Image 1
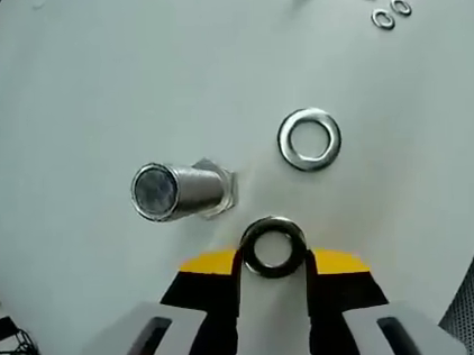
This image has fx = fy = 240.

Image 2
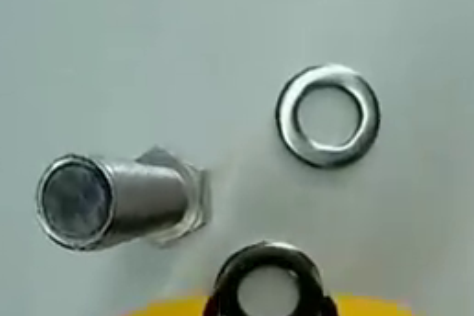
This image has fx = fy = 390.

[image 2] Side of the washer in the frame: right.
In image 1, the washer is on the right.
